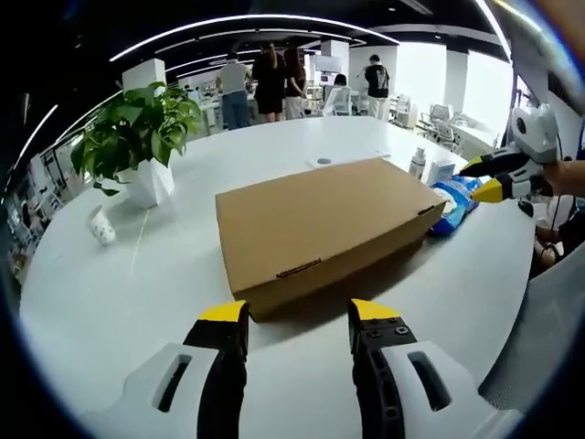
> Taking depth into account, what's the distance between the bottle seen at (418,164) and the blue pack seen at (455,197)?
That's roughly 4.7in.
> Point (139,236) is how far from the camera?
Around 12.3in.
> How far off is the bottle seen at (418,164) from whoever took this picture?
13.3in, roughly.
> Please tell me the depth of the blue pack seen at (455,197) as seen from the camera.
12.8in or so.
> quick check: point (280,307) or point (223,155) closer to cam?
That's point (280,307).
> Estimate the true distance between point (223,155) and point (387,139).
roughly 25.6in
